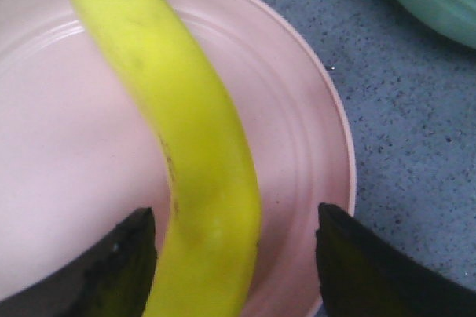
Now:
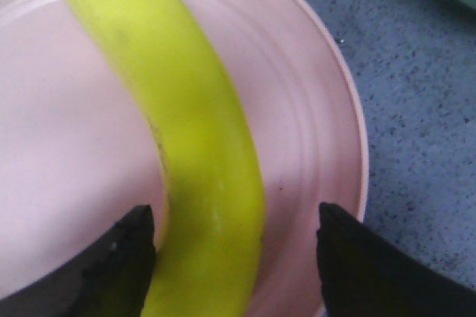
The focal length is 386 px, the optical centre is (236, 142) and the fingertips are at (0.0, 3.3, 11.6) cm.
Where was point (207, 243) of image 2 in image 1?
[208, 247]
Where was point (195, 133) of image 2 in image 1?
[200, 146]
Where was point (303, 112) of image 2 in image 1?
[297, 131]
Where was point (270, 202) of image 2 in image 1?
[267, 212]
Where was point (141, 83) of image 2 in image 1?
[154, 105]
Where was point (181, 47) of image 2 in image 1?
[188, 73]
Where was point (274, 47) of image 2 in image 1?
[271, 73]
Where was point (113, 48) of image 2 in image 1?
[130, 74]
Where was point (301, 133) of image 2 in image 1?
[295, 151]
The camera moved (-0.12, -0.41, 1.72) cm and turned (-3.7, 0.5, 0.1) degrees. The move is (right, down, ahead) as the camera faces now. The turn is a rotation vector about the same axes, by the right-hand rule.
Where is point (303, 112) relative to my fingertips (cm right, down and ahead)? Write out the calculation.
Match in image 1: (297, 131)
Lens distortion: small
Corrected for the turn = (297, 131) rotated by (3.7, -0.5, -0.1) degrees = (294, 106)
Parallax in x = 294 - 303 = -9 px, too small to triangulate
Depth ~ 16.9 cm
Right of the camera = (x - centre x) * depth / focal length = (303 - 236) * 16.9 / 386 = 2.9 cm
Down from the camera = (y - centre y) * depth / focal length = (112 - 142) * 16.9 / 386 = -1.3 cm
Offset = (right, down, depth) - fingertips = (2.9, -1.3, 16.9) - (0.0, 3.3, 11.6) = (2.9, -4.6, 5.3) cm
Between the fingers? no
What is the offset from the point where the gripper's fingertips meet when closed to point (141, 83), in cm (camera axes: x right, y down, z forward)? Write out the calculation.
Match in image 1: (154, 105)
Lens distortion: small
Corrected for the turn = (154, 105) rotated by (3.7, -0.5, -0.1) degrees = (150, 80)
Parallax in x = 150 - 141 = 9 px, too small to triangulate
Depth ~ 12.8 cm
Right of the camera = (x - centre x) * depth / focal length = (141 - 236) * 12.8 / 386 = -3.2 cm
Down from the camera = (y - centre y) * depth / focal length = (83 - 142) * 12.8 / 386 = -2.0 cm
Offset = (right, down, depth) - fingertips = (-3.2, -2.0, 12.8) - (0.0, 3.3, 11.6) = (-3.2, -5.3, 1.2) cm
Between the fingers? no
